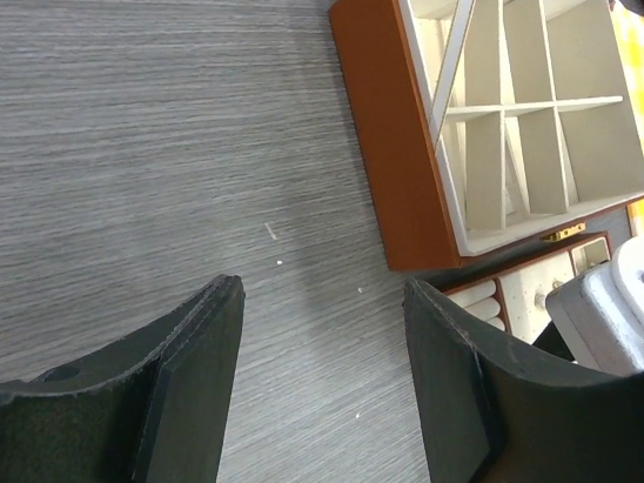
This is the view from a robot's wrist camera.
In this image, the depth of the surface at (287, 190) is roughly 261mm.
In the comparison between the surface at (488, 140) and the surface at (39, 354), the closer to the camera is the surface at (39, 354).
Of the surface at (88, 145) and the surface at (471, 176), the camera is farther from the surface at (471, 176).
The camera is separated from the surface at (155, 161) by 226mm.
